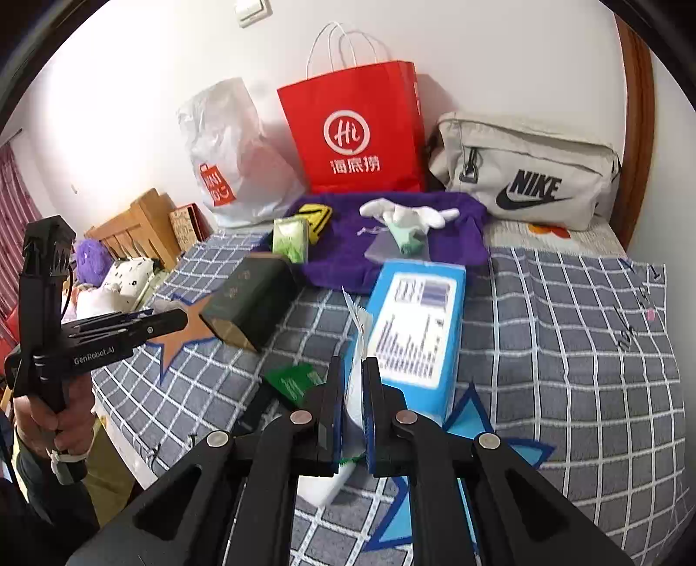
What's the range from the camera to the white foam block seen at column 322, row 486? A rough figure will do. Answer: 0.17 metres.
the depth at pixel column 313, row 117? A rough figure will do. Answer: 0.40 metres.
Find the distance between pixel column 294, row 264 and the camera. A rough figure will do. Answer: 0.36 metres.
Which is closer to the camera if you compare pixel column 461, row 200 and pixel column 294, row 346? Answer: Pixel column 294, row 346.
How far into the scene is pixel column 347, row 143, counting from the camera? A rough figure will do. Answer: 0.42 metres.
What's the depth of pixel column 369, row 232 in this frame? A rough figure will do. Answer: 0.42 metres.
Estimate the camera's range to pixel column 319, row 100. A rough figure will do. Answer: 0.37 metres.
